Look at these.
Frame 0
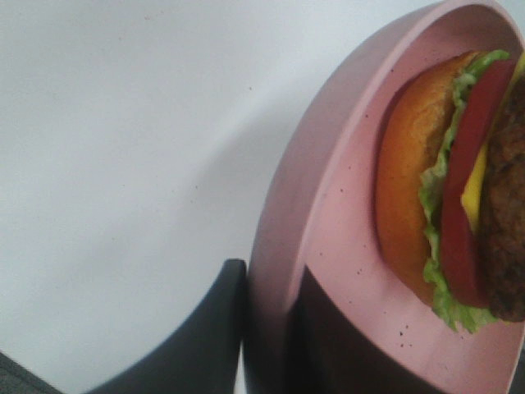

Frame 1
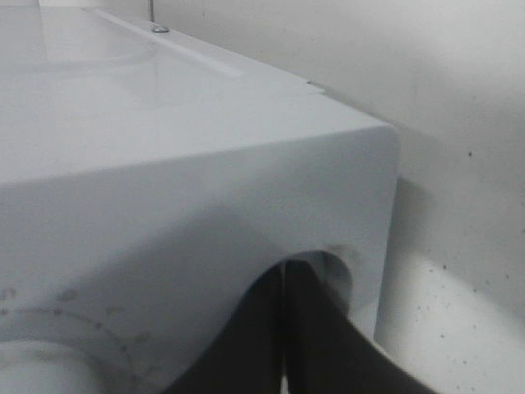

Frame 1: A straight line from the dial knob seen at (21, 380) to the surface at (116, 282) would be 2 centimetres long.
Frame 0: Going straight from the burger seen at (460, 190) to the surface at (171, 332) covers 22 centimetres.
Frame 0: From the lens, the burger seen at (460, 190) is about 12 centimetres away.
